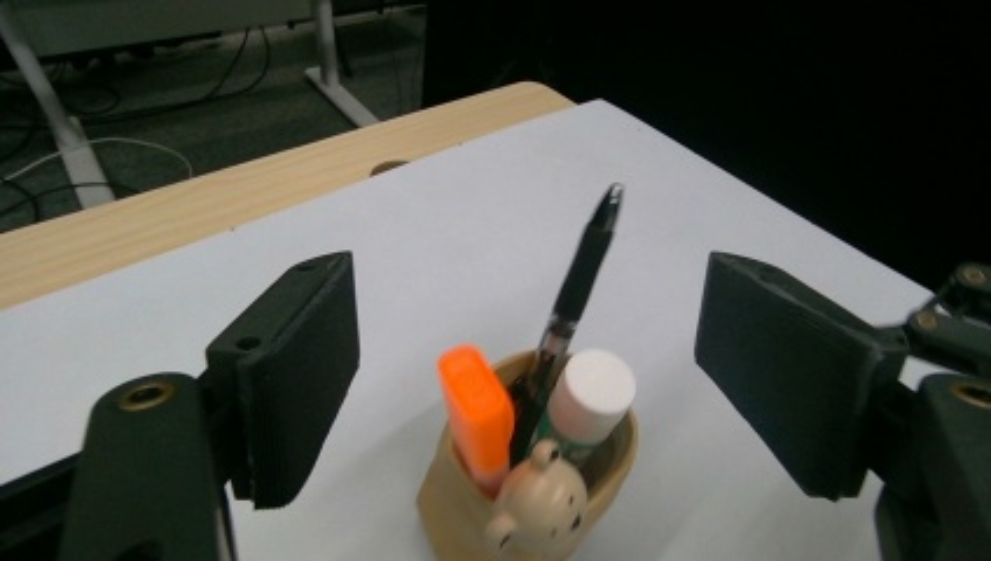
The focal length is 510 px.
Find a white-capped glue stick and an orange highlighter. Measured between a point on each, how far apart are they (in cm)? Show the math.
White-capped glue stick: at (592, 391), depth ≈ 17.1 cm
Orange highlighter: at (473, 410), depth ≈ 14.5 cm
Offset in the image plane ≈ 3.9 cm
Depth offset = 17.1 - 14.5 = 2.6 cm
Straight-line distance = sqrt(offset in the image plane^2 + depth offset^2) = sqrt(3.9^2 + 2.6^2) = 4.7 cm
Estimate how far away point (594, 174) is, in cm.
44.9
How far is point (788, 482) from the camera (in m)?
0.273
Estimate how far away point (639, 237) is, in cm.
39.8
